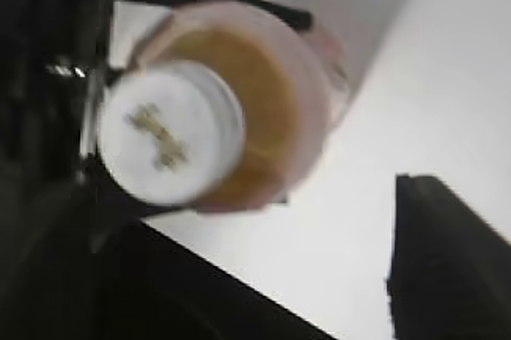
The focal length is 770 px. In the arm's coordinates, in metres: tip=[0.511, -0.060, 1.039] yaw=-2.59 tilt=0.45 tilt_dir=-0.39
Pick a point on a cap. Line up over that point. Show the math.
Cap: pixel (170, 128)
Spot straight below the gripper: (335, 138)
Error right in the image ≈ -0.026 m
Error up in the image ≈ 0.011 m
Image right, in the arm's axes = (cos(yaw), sin(yaw)) = (cos(-2.59), sin(-2.59)) = (-0.852, -0.524)
Image up, in the arm's axes = (-sin(yaw), cos(yaw)) = (0.524, -0.852)
Move = error right · image right + error up · image up = -0.026 · (-0.852, -0.524) + 0.011 · (0.524, -0.852) = (0.028, 0.004) m
Goal = tip + move = (0.511, -0.060) + (0.028, 0.004) = (0.539, -0.056) m
Distance to move = √(0.028² + 0.004²) = 0.028 m
Lined up already (within 0.02 m)? 0.028 ≥ 0.02, so no
